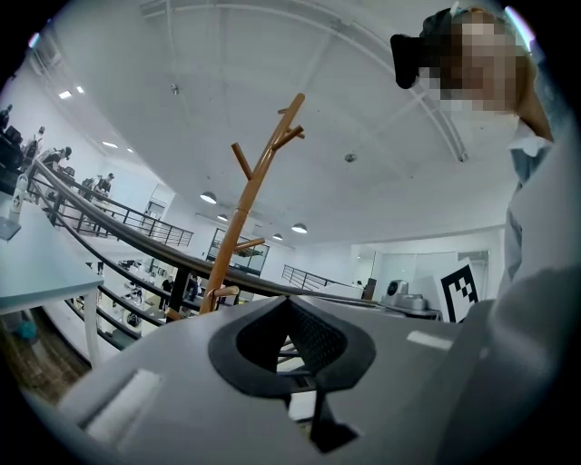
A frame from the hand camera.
Weighing point (292,190) against point (306,156) for camera distance, the nearer is point (306,156).
From where the picture was taken, point (281,265) is about 21.4 ft away.
The actual distance between point (403,201) and point (380,141) is close to 5.9 ft.
From the viewpoint of this photo, point (403,201) is 9.4 ft away.
Between point (371,150) and point (352,199), the one lying at greater depth is point (352,199).
